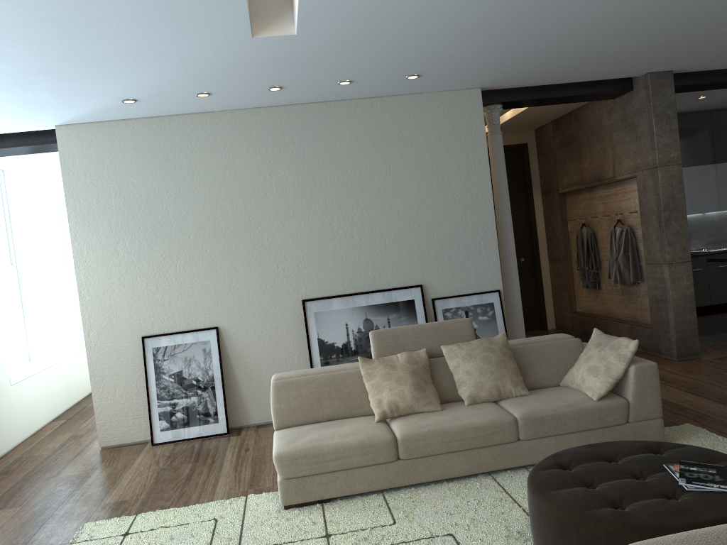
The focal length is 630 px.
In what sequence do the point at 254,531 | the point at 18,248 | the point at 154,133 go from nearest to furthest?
the point at 254,531
the point at 154,133
the point at 18,248

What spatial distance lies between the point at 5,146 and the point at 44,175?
7.23 ft

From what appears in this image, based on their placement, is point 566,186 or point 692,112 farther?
point 692,112

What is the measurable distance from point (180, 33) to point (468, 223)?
132 inches

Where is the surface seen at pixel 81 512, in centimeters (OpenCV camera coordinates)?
(-193, 164, 430)

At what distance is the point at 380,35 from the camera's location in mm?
4307

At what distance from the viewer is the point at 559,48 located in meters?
5.17

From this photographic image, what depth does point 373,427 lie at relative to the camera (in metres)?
4.12

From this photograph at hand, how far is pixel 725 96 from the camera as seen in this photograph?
846 cm

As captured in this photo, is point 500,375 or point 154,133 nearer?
point 500,375

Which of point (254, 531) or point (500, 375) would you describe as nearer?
point (254, 531)

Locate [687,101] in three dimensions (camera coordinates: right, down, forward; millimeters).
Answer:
(4344, -2298, 8439)

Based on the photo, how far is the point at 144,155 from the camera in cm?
582

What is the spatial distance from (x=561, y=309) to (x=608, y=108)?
3092 millimetres

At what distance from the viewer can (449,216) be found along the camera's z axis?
6208 millimetres

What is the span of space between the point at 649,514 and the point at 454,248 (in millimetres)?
3875

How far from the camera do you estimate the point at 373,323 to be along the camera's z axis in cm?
606

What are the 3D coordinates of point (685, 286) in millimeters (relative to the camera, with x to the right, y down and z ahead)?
(3347, 144, 6544)

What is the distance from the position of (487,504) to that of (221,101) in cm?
397

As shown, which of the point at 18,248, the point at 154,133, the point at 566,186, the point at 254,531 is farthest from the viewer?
the point at 566,186

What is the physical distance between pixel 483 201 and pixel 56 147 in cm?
423

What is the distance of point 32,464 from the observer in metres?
5.59

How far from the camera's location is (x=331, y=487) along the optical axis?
3.90m
